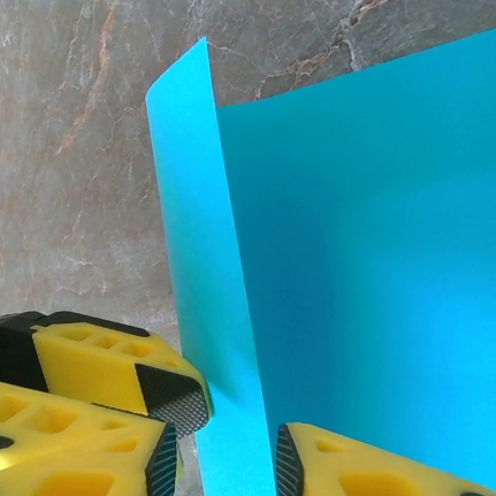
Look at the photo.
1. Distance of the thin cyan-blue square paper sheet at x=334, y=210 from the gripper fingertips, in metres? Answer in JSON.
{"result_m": 0.08}
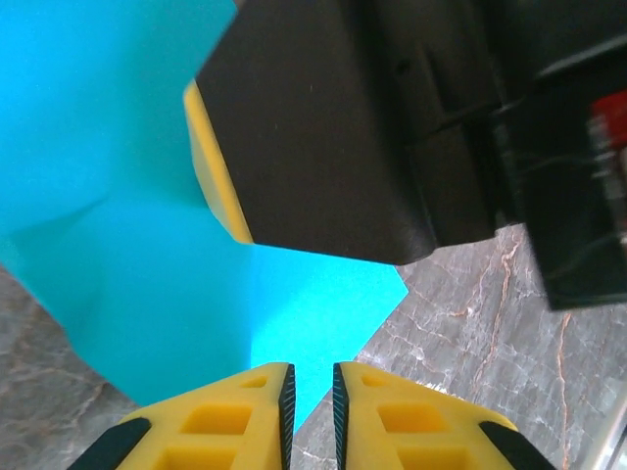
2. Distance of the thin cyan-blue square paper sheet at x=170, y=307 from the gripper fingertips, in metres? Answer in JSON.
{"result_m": 0.05}
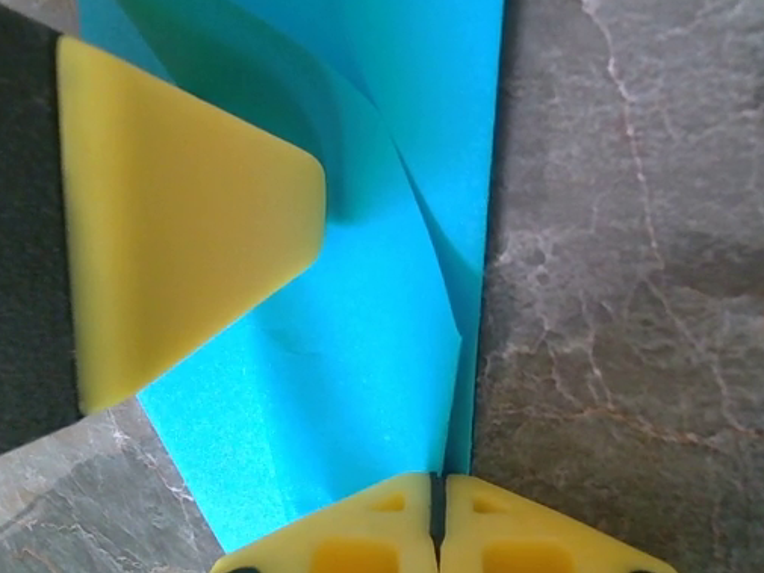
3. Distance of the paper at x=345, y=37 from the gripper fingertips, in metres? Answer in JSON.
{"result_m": 0.07}
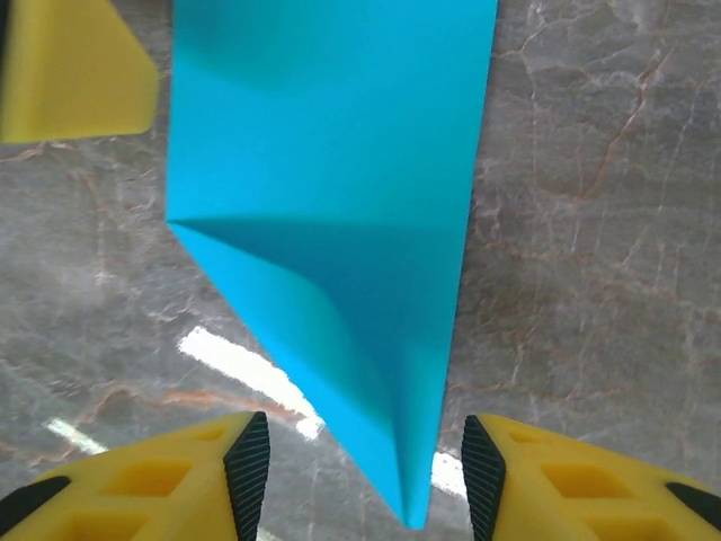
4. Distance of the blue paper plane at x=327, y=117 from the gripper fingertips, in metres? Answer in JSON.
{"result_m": 0.09}
